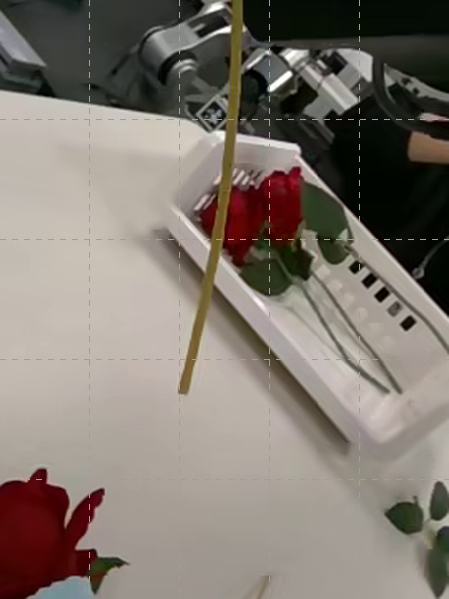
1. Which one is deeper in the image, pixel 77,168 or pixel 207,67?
pixel 207,67
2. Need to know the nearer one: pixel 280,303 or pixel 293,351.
pixel 293,351
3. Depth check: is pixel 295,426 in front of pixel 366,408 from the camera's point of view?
yes
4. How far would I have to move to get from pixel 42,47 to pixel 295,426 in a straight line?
2848 mm
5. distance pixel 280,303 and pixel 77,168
269 mm
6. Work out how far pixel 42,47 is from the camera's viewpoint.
2991 mm
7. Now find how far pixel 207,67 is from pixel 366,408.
1740 mm
